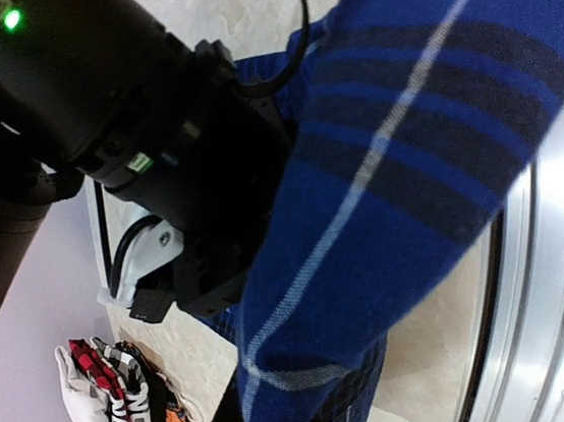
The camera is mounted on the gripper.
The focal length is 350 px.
Judging by eye, the spot at pixel <32, 2> is 57 millimeters from the camera.
Judging by eye, the spot at pixel <559, 184> is 140 millimeters from the camera.
Judging by eye, the spot at pixel <198, 281> is 123 millimeters from the camera.
Judging by eye, the spot at pixel <480, 304> is 181 millimeters from the camera.
Judging by eye, the spot at pixel <95, 225> is 638 millimeters from the camera.
Judging by eye, the spot at pixel <290, 341> is 64 millimeters from the camera.
